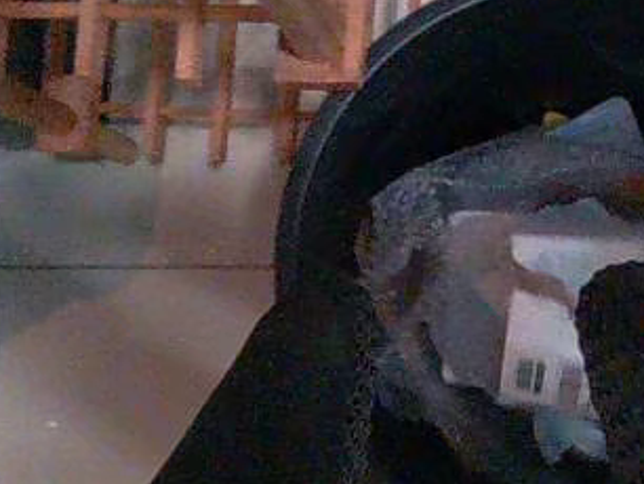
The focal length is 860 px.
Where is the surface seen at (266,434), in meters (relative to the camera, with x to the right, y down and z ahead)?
(-0.004, 0.015, 0.070)

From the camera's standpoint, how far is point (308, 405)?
0.074 meters

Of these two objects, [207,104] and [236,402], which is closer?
[236,402]

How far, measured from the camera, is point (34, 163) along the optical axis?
0.649 metres

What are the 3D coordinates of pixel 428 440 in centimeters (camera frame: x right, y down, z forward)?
(5.5, 10.1, 43.5)

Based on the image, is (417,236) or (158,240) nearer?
(417,236)

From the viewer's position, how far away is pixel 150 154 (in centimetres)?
55.8

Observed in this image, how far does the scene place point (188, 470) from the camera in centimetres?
6.8

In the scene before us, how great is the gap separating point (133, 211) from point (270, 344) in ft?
1.851

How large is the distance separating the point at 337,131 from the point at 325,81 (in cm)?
3.3

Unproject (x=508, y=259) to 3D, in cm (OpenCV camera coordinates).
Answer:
(9.1, 0.9, 41.3)

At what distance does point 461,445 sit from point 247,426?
1.239ft

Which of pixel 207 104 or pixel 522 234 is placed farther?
pixel 207 104

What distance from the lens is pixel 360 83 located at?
35.7 centimetres

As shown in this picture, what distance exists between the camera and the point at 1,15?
0.379m

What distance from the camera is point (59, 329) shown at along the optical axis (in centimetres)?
63.5

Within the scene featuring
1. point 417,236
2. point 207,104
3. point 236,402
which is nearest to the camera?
point 236,402

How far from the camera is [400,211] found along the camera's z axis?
0.448 m

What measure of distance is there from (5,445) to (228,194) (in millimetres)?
238

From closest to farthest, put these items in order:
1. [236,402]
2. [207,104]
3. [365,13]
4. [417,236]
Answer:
[236,402] < [365,13] < [417,236] < [207,104]

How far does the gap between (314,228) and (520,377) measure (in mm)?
122

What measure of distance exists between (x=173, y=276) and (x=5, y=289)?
0.415ft

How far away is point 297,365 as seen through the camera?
79 millimetres
